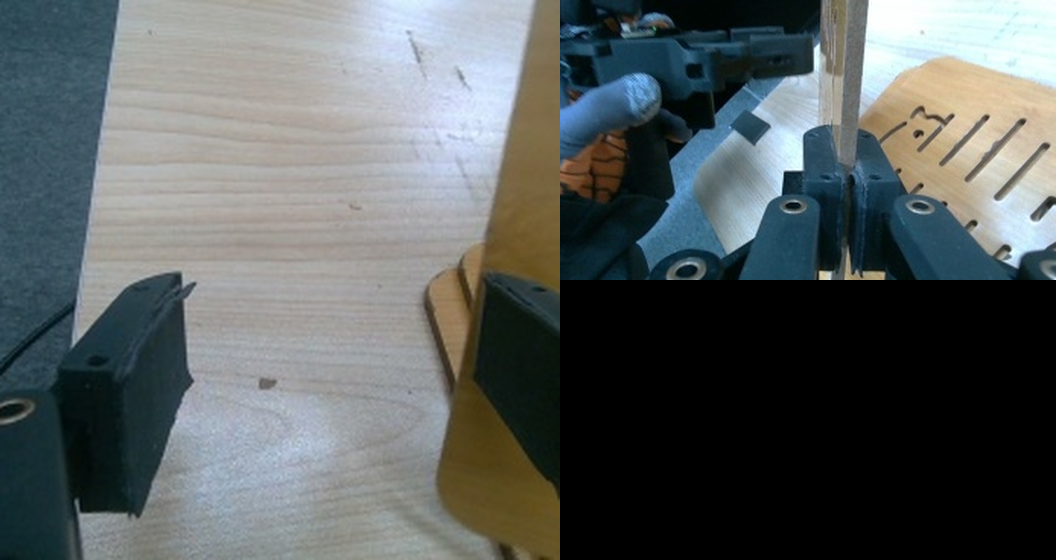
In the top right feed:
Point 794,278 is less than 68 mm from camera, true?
Yes.
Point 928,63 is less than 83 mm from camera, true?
No.
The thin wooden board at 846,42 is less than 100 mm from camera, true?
Yes.
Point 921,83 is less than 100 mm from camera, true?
No.
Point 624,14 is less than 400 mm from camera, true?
Yes.
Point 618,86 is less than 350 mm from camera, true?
Yes.
